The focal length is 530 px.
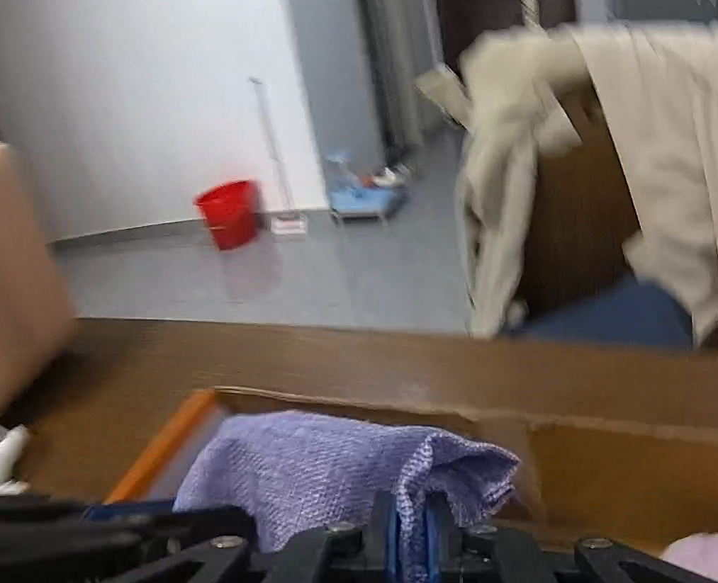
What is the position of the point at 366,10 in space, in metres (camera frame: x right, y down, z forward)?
(0.003, -1.801, 3.019)

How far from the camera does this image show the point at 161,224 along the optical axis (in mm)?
3174

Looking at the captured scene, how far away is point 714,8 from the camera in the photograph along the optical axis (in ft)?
5.906

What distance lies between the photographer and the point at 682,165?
25.14 inches

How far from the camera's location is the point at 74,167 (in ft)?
10.442

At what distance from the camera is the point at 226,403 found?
0.817ft

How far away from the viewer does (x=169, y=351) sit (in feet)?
1.454

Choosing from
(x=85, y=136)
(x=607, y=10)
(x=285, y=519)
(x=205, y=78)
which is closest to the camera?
(x=285, y=519)

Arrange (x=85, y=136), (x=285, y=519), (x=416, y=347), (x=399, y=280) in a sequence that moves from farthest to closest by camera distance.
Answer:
(x=85, y=136)
(x=399, y=280)
(x=416, y=347)
(x=285, y=519)

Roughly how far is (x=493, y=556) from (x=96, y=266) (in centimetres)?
346.5

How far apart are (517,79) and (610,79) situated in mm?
140

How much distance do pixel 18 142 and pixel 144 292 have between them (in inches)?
80.00

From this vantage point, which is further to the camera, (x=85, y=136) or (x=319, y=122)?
(x=85, y=136)

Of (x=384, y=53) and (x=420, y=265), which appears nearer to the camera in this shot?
(x=420, y=265)

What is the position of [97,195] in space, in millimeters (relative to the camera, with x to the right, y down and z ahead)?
(-1773, -709, 3237)

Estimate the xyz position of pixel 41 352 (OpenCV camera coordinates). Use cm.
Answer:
(-29.8, 4.4, 42.5)

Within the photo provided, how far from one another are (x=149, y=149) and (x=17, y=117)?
139.3 cm

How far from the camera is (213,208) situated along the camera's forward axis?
2677 millimetres

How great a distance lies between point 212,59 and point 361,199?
1090 mm

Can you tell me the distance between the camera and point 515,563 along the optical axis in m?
0.079

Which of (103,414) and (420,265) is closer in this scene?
(103,414)

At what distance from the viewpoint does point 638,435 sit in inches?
6.64

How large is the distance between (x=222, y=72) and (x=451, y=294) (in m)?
1.654
